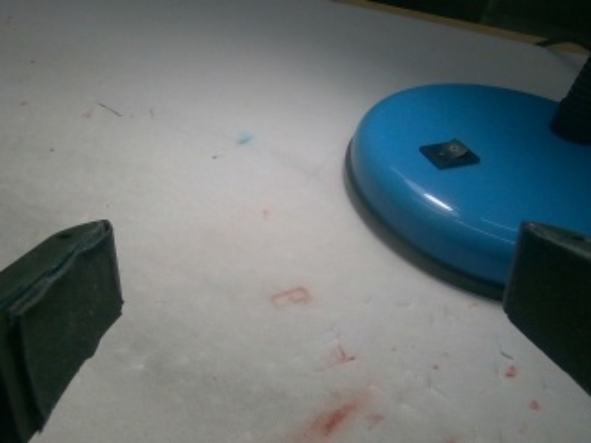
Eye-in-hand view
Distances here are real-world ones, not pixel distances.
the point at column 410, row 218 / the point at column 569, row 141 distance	10 cm
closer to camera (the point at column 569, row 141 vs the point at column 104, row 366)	The point at column 104, row 366
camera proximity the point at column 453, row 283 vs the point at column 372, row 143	The point at column 453, row 283
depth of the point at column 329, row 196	19 cm
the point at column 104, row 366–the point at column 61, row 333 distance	6 cm
